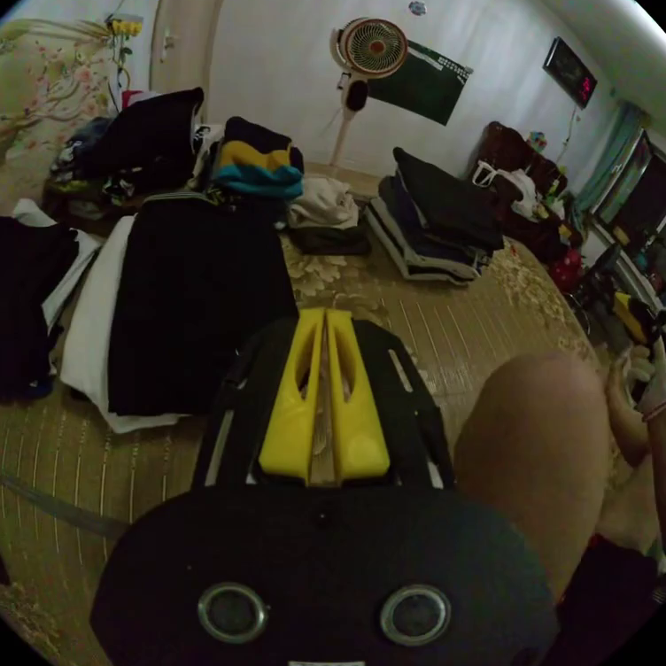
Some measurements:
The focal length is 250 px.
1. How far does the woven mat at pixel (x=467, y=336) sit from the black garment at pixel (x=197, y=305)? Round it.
roughly 62 cm
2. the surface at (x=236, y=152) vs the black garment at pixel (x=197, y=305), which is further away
the surface at (x=236, y=152)
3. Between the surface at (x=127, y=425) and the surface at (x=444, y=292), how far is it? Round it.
roughly 78 cm
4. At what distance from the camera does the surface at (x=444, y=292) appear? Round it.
roughly 68 cm
